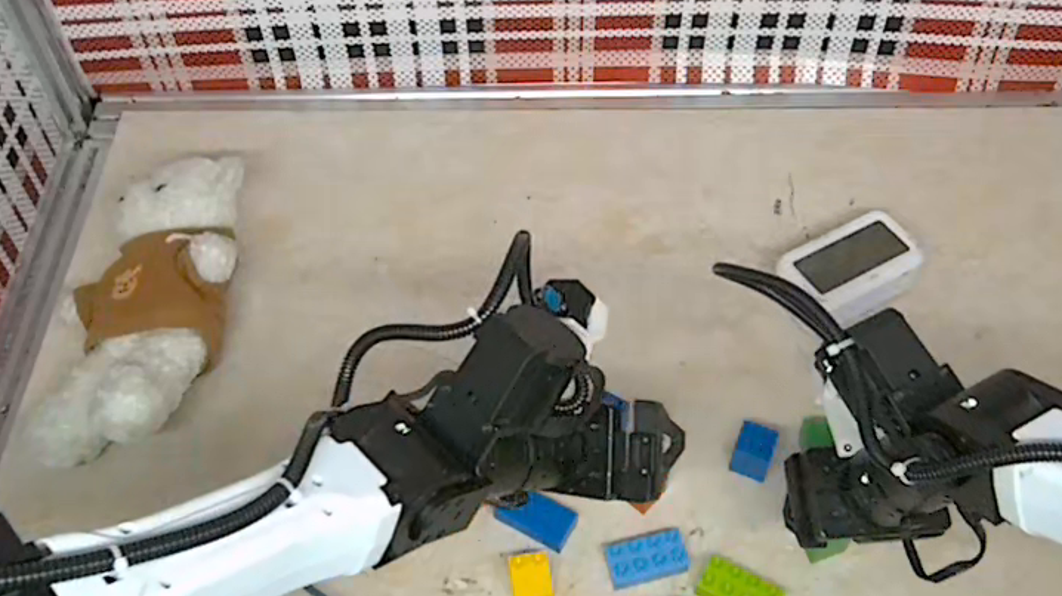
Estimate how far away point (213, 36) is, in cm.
122.5
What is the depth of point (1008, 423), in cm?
60.7
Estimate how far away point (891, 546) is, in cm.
74.9
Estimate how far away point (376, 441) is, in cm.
60.6
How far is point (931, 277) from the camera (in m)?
1.062
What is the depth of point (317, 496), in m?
0.556
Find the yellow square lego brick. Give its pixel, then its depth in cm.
(531, 576), 86.7 cm
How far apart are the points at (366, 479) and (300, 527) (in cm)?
5.1
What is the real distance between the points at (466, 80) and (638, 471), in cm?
65.7
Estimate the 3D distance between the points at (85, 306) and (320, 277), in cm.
21.9
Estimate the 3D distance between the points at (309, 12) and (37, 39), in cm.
28.7
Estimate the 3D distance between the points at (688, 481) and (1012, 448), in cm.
39.8
